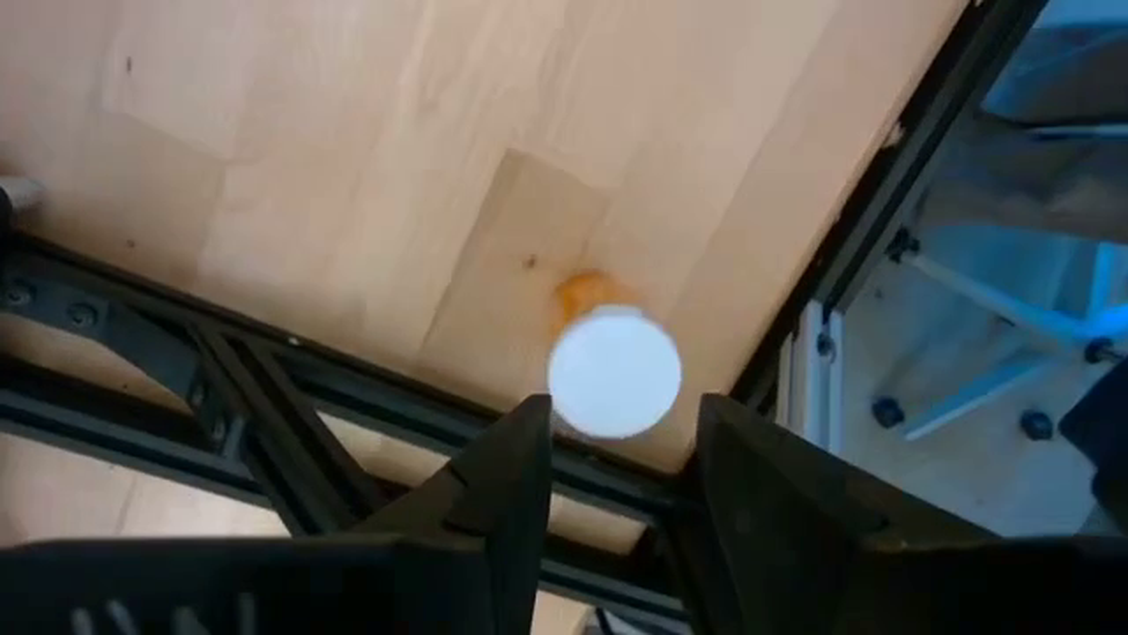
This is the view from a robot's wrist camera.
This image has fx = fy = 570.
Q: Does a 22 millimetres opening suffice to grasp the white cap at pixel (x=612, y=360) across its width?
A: No
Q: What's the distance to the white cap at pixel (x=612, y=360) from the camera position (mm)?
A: 192 millimetres
